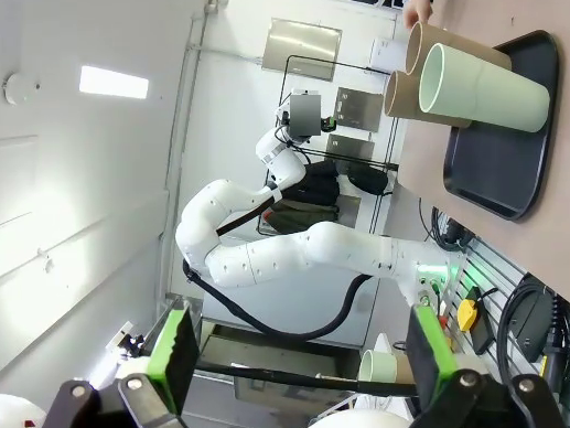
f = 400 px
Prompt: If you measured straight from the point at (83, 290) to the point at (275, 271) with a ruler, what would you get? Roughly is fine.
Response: ~226 centimetres

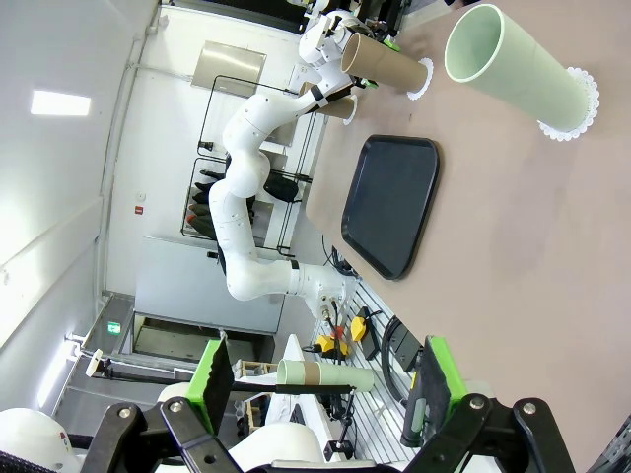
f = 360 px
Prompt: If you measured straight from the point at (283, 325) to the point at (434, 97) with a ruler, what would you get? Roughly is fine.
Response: ~413 centimetres

